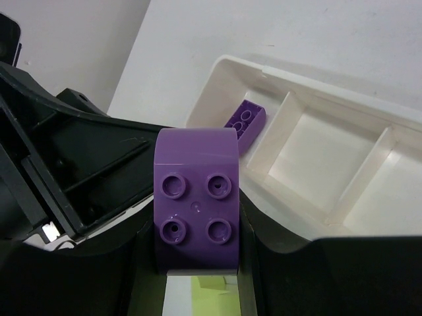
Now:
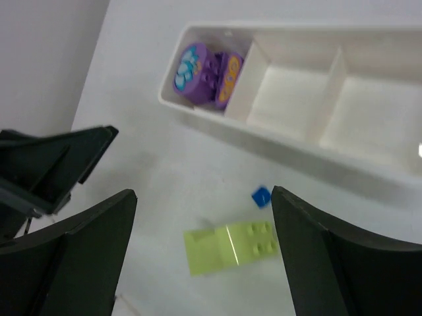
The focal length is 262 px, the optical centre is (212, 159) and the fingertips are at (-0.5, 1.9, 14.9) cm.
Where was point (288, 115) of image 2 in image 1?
[316, 174]
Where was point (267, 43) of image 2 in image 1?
[305, 95]
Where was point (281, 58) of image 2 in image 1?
[320, 110]
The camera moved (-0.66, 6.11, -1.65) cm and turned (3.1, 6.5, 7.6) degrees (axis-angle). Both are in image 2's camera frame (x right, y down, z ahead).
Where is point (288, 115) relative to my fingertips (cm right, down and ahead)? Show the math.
In image 1: (316, 174)
Lens distortion: small
With the camera's turn undone = (316, 174) rotated by (-3.1, -6.5, -7.6) degrees = (285, 176)
Parallax in y = 176 - 115 = 61 px
Pixels from centre = 176 - 159 = 17 px
Depth = (focal length · move down - pixels from centre · move ahead) / parallax = (262 · 6.11 - 17 · (-1.65)) / 61 = (1600.82 - (-28.05)) / 61 = 1628.87 / 61 = 26.7 cm
Right of the camera = (x - centre x) · depth / focal length = (288 - 212) · 26.7 / 262 = 7.7 cm
Down from the camera = (y - centre y) · depth / focal length = (115 - 159) · 26.7 / 262 = -4.5 cm
From the fingertips = (right, down, depth) - fingertips = (7.7, -4.5, 26.7) - (-0.5, 1.9, 14.9) = (8.2, -6.4, 11.8) cm
Between the fingers? no
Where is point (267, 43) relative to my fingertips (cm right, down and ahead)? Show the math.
In image 1: (305, 95)
Lens distortion: small
With the camera's turn undone = (305, 95) rotated by (-3.1, -6.5, -7.6) degrees = (264, 102)
Parallax in y = 102 - 43 = 59 px
Pixels from centre = 102 - 159 = -57 px
Depth = (focal length · move down - pixels from centre · move ahead) / parallax = (262 · 6.11 - (-57) · (-1.65)) / 59 = (1600.82 - 94.05) / 59 = 1506.77 / 59 = 25.5 cm
Right of the camera ≈ 5.5 cm
Down from the camera ≈ -11.5 cm
From the fingertips = (right, down, depth) - fingertips = (5.5, -11.5, 25.5) - (-0.5, 1.9, 14.9) = (6.0, -13.4, 10.6) cm
Between the fingers? no
